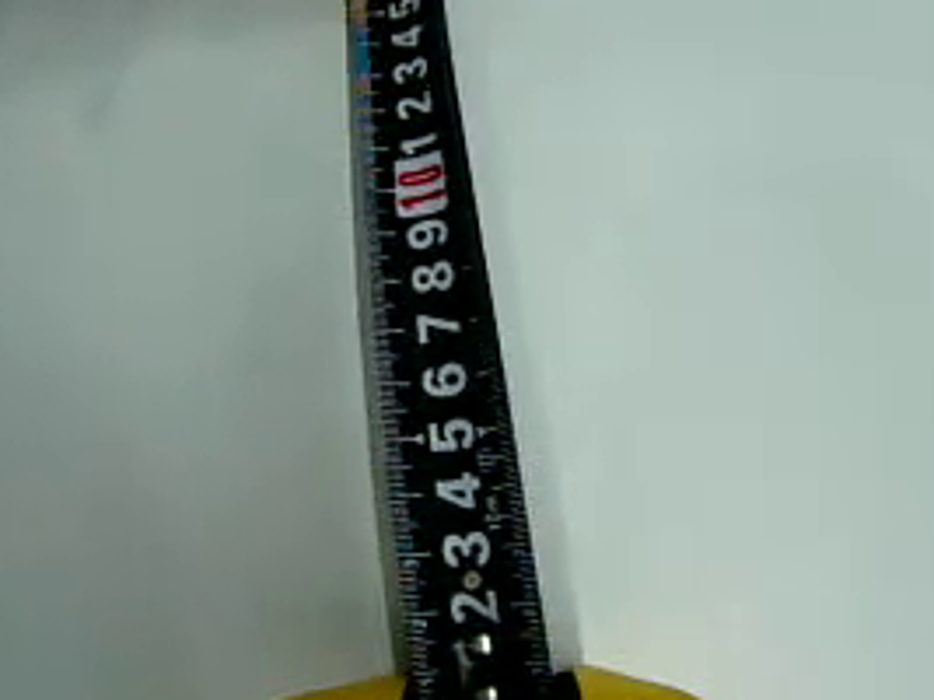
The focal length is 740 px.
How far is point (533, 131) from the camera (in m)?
0.16
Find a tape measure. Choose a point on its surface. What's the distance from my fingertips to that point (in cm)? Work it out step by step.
Where the fingertips would meet: pixel (517, 641), depth ~ 12.5 cm
Tape measure: pixel (449, 467), depth ~ 11.9 cm
Forward = object depth - fingertip depth = 11.9 - 12.5 = -0.6 cm
Right of the fingertips ~ -1.2 cm
Down from the fingertips ~ -3.5 cm
Distance = sqrt(forward**2 + right**2 + down**2) = sqrt((-0.6)**2 + (-1.2)**2 + (-3.5)**2) = 3.7 cm
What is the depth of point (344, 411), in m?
0.14
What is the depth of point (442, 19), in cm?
15.2
